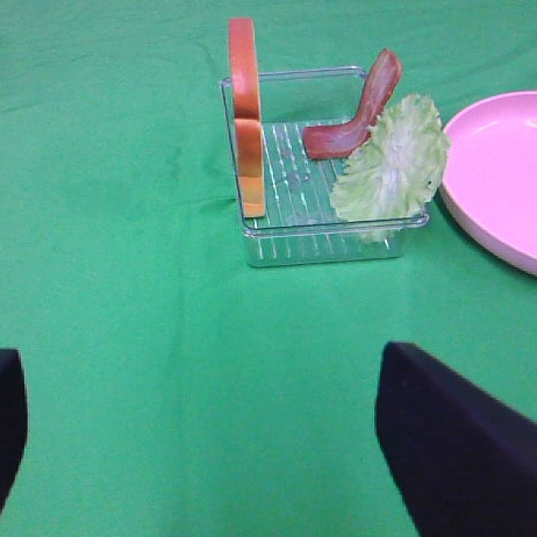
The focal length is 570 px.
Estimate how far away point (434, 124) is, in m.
0.42
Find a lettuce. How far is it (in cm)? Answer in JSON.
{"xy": [393, 173], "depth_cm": 45.4}
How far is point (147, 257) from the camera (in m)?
0.46
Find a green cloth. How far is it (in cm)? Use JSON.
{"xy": [50, 216], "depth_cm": 48.7}
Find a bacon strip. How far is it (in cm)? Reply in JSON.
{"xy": [326, 141], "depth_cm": 53.0}
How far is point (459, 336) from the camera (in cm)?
40.1
